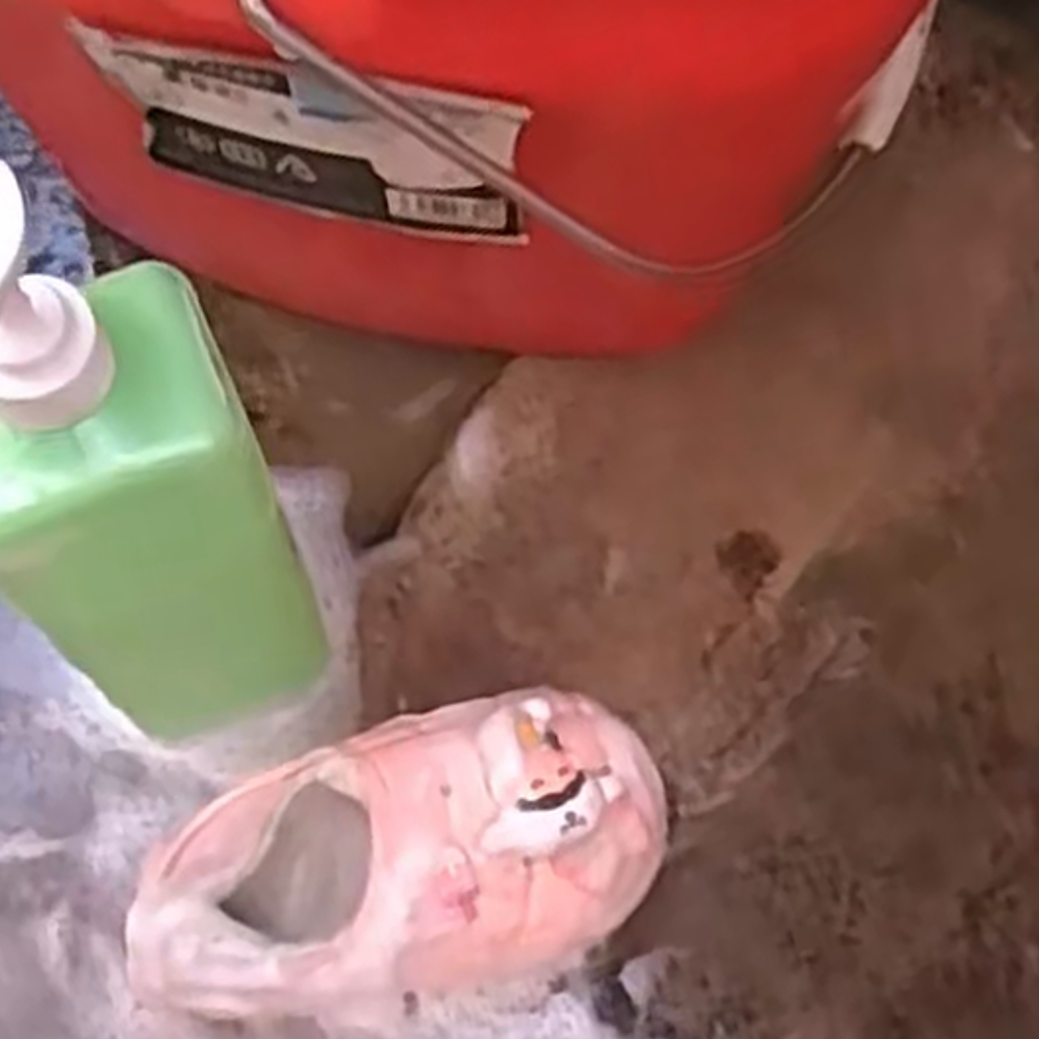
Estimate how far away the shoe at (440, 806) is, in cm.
51.1
